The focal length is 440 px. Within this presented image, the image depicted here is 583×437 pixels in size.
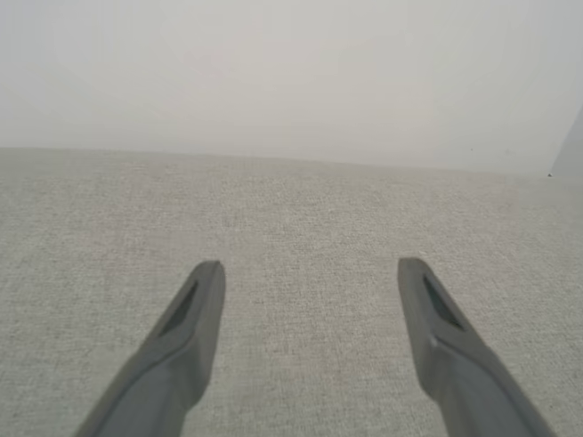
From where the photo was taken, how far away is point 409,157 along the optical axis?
2.234ft

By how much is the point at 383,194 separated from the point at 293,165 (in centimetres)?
9.5

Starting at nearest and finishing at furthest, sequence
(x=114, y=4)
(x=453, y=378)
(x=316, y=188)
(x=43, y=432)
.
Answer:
(x=453, y=378) < (x=43, y=432) < (x=316, y=188) < (x=114, y=4)

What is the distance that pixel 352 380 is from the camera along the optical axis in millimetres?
218

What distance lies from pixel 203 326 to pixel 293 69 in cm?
53.6

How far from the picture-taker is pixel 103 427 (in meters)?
0.068

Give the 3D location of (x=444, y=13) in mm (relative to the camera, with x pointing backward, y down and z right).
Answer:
(-560, -274, 204)

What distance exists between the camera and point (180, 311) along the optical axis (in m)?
0.092

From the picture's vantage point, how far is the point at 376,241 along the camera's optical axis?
0.313 metres

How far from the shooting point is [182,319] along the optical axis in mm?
91

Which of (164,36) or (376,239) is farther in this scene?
(164,36)

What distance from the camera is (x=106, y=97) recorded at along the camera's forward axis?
57.2 cm

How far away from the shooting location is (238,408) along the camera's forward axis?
0.202 m

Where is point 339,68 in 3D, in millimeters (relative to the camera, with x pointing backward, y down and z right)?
(-586, -204, 66)

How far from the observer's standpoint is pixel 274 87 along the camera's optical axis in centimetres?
59.0

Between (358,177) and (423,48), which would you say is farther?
(423,48)

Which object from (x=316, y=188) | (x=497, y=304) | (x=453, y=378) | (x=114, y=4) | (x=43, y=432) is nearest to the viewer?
(x=453, y=378)

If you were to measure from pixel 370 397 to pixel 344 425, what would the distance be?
0.020 meters

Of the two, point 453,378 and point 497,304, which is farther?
point 497,304

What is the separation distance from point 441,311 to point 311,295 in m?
0.177

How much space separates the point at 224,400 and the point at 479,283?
0.583ft

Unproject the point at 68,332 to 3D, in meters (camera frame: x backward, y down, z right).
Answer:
(-0.230, 0.058, -0.113)

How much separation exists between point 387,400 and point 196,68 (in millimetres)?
482
